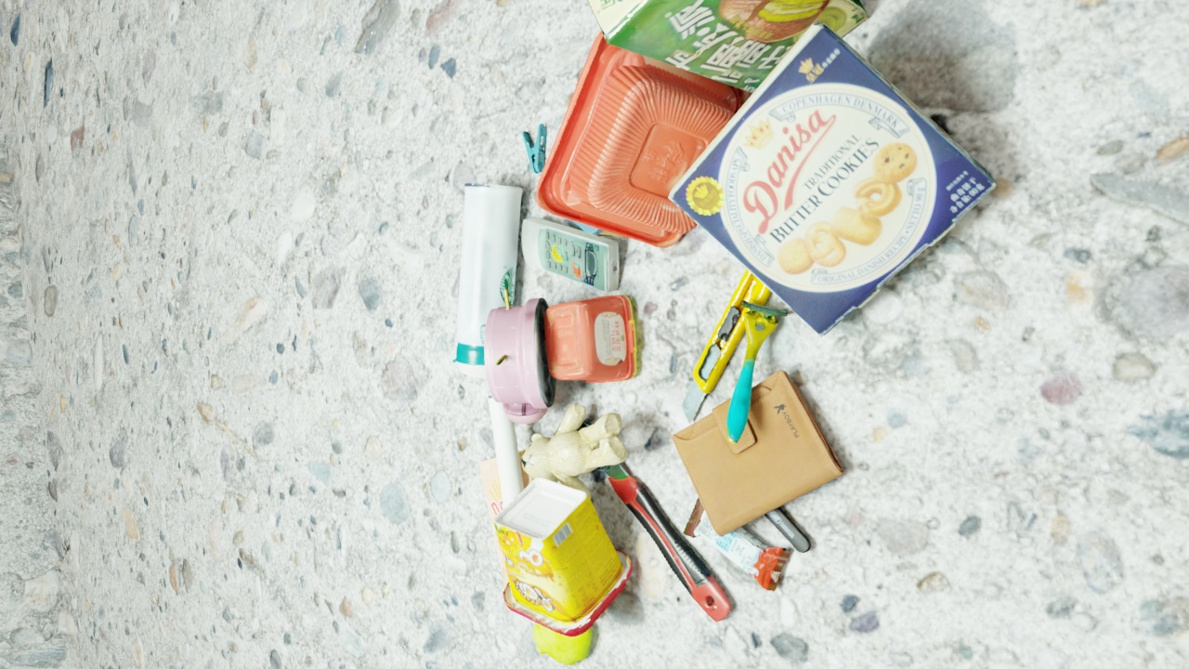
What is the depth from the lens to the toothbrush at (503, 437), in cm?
96.2
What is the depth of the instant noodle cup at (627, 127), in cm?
76.6
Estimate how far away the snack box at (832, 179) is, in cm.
68.4
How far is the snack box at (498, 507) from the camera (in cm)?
99.6
